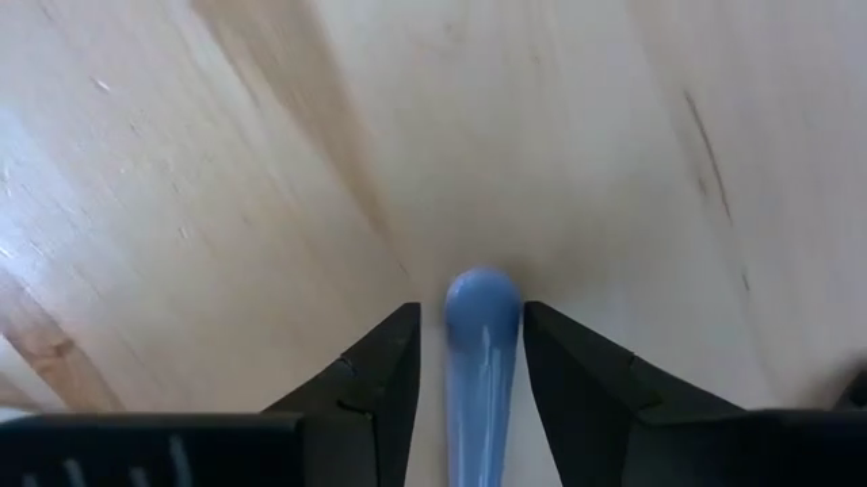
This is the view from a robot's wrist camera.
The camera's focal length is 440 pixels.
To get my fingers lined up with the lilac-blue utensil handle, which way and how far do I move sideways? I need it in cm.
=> 0.2 cm right
